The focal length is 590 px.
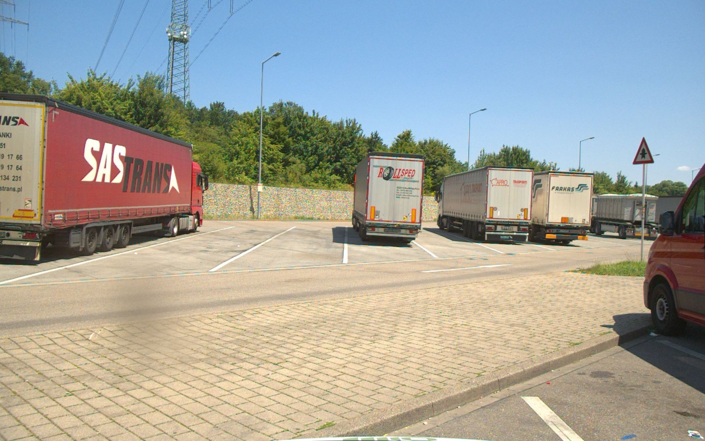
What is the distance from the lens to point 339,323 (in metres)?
7.56

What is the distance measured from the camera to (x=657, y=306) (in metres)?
8.42

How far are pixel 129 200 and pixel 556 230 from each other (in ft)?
75.6

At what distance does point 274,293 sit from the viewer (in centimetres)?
1108

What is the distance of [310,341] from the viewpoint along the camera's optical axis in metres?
6.58

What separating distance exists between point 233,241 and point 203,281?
39.2ft

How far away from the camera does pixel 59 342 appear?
6.07 meters

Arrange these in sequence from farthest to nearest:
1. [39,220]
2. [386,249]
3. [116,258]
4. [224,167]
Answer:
[224,167] > [386,249] > [116,258] > [39,220]

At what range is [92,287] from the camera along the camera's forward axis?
11793 mm

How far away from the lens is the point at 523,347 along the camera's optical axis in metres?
6.68

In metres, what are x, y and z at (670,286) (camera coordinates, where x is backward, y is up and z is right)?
(-8.09, -0.90, 4.26)

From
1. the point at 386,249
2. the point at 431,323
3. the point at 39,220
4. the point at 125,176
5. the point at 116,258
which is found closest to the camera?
the point at 431,323

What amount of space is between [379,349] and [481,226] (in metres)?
27.9

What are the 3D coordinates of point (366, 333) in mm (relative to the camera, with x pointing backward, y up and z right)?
(-6950, -1307, 98)

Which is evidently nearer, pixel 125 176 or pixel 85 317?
pixel 85 317

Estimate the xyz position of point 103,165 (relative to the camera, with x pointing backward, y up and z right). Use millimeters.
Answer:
(-18016, 1484, -7737)

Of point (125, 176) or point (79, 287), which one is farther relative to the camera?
point (125, 176)

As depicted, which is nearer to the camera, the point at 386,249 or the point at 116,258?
the point at 116,258

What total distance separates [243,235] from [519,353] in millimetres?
24216

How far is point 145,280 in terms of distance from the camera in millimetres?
13212

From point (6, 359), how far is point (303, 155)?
51.5 metres

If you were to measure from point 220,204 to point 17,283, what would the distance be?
34080mm

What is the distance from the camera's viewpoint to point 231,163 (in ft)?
163
